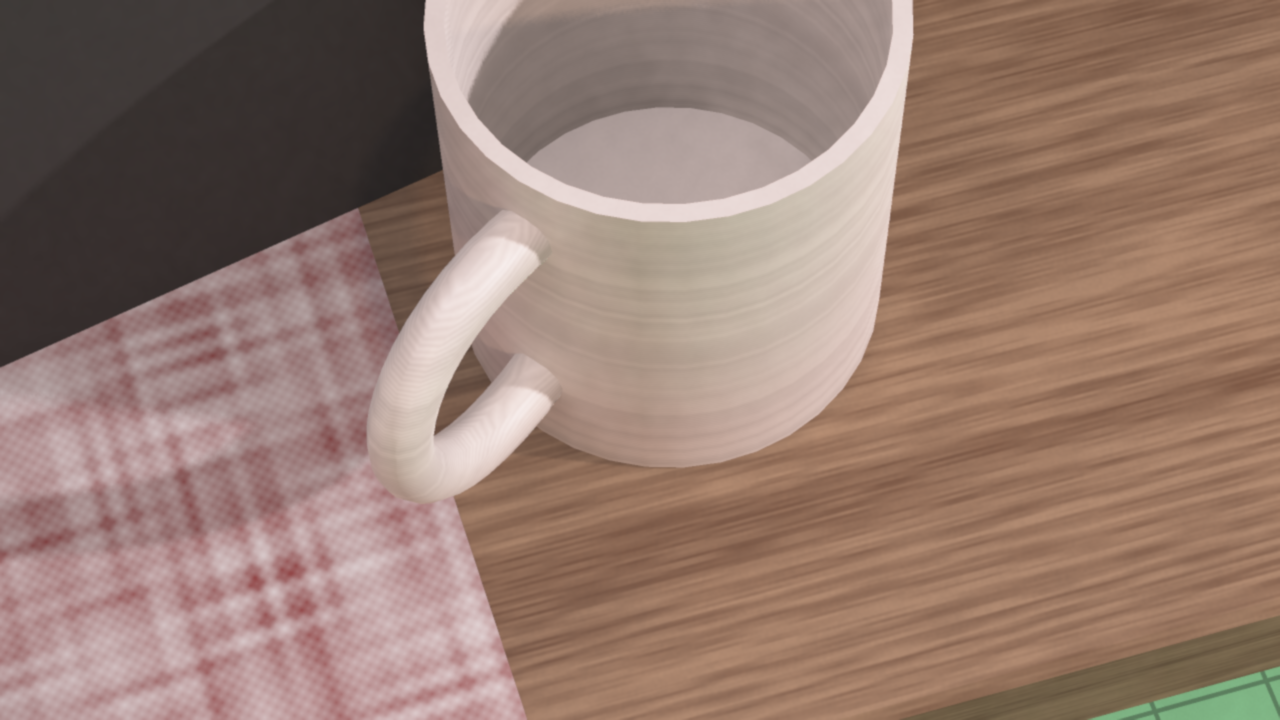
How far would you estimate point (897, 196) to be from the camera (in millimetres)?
484

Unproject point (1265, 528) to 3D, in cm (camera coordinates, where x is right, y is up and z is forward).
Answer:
(10.3, -2.8, 45.2)

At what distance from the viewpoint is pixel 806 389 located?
1.477ft

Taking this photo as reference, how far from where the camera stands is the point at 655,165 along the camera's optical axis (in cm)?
48.2

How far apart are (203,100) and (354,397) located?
60 mm

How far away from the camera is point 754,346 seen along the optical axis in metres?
0.426

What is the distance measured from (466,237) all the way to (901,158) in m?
0.095

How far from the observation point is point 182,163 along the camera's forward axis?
44.7cm

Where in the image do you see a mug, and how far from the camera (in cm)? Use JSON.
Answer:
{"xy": [644, 282], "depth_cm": 40.5}

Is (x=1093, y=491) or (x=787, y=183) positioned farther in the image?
(x=1093, y=491)

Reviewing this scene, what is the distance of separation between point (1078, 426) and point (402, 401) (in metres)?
0.126

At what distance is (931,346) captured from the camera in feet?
1.539

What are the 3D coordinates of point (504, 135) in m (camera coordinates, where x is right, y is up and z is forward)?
(-0.023, 0.038, 0.468)

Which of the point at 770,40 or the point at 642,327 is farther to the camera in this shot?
the point at 770,40

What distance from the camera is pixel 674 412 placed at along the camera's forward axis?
1.445 ft

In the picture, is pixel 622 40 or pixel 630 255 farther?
pixel 622 40

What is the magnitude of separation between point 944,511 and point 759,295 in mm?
63

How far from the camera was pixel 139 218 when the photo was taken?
0.453m
